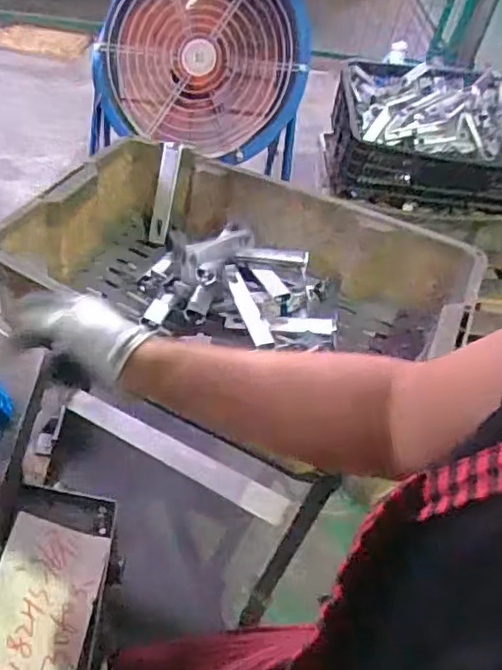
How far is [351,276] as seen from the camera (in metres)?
0.961

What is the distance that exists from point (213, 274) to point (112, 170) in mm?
235

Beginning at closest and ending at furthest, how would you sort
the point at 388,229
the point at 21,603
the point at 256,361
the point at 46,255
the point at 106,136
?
the point at 256,361, the point at 21,603, the point at 46,255, the point at 388,229, the point at 106,136

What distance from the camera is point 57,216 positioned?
823mm

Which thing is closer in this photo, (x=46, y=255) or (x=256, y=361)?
(x=256, y=361)

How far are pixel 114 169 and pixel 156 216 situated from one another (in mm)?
100

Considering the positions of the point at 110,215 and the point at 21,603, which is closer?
the point at 21,603

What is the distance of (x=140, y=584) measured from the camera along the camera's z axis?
123.1 centimetres

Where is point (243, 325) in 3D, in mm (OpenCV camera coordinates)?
(-19, -16, 905)

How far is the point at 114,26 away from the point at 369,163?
2.542 feet

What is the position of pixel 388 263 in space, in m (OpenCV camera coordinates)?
(0.198, -0.109, 0.953)

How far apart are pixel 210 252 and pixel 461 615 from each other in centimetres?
70.4

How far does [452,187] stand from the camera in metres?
1.767

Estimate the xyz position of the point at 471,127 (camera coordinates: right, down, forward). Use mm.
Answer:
(573, -560, 1735)

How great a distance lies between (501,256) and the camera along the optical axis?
6.259 ft

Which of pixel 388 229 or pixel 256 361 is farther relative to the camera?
pixel 388 229

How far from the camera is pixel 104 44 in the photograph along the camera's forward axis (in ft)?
4.003

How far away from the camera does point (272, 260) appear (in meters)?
0.946

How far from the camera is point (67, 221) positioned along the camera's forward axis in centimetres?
84.9

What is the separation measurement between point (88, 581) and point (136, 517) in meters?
0.795

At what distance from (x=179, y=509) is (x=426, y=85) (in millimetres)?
1363

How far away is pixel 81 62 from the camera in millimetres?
2516

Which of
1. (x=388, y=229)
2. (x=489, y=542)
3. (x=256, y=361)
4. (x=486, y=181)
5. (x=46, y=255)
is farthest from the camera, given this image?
(x=486, y=181)
